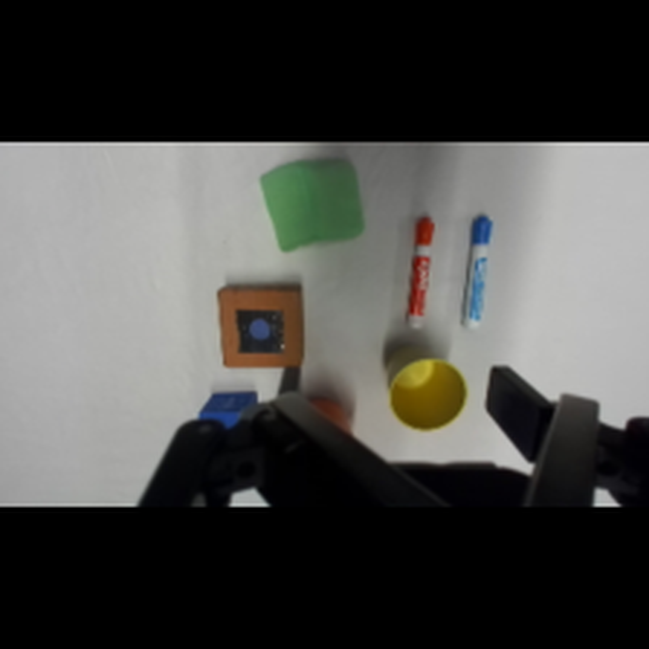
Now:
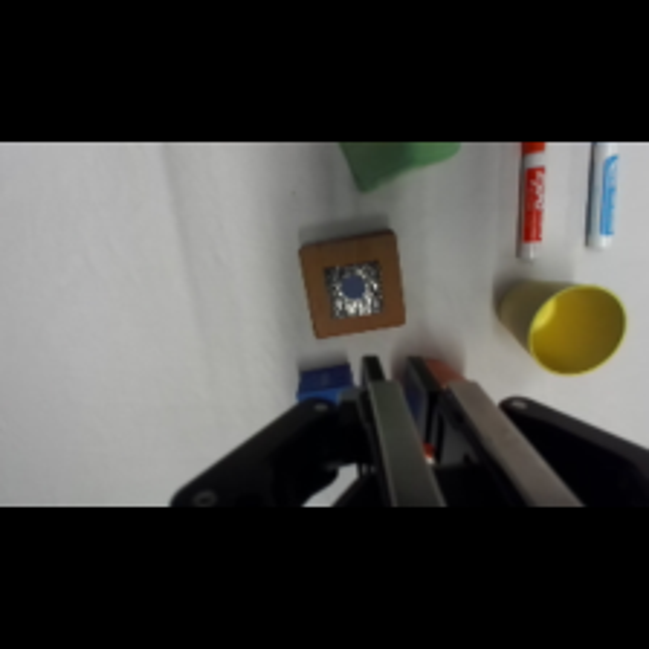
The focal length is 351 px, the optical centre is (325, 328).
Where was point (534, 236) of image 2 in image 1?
[417, 311]
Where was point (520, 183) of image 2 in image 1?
[411, 266]
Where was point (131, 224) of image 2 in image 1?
[79, 243]
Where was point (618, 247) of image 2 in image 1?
[486, 329]
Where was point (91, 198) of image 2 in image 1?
[47, 216]
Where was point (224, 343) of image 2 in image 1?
[147, 357]
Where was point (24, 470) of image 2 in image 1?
out of view
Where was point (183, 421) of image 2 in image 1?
[100, 422]
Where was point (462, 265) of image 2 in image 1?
[360, 323]
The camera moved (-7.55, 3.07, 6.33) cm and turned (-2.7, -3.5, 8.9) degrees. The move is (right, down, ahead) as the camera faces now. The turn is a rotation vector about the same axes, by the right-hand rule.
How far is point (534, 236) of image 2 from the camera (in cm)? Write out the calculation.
In image 1: (417, 311)
Lens distortion: small
With the camera's turn undone = (417, 311) rotated by (2.7, 3.5, -8.9) degrees = (436, 278)
Disparity in x = 436 - 534 = -98 px
Pixels from centre = 436 - 325 = 111 px
Depth = (focal length × move right - pixels from centre × move ahead) / disparity = (351 × (-7.55) - 111 × 6.33) / (-98) = (-2650.05 - 702.63) / (-98) = -3352.68 / (-98) = 34.2 cm
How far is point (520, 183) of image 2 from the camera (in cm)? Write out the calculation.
In image 1: (411, 266)
Lens distortion: small
With the camera's turn undone = (411, 266) rotated by (2.7, 3.5, -8.9) degrees = (423, 233)
Disparity in x = 423 - 520 = -97 px
Pixels from centre = 423 - 325 = 98 px
Depth = (focal length × move right - pixels from centre × move ahead) / disparity = (351 × (-7.55) - 98 × 6.33) / (-97) = (-2650.05 - 620.34) / (-97) = -3270.39 / (-97) = 33.7 cm
